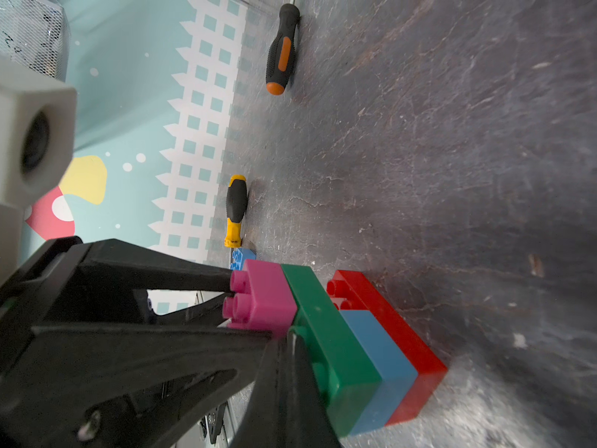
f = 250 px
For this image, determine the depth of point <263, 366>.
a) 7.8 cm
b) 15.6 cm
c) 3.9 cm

a

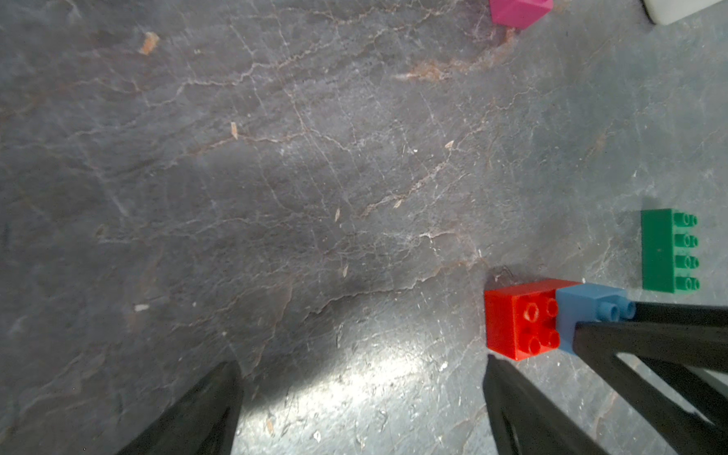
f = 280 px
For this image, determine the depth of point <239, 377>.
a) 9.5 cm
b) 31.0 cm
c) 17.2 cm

a

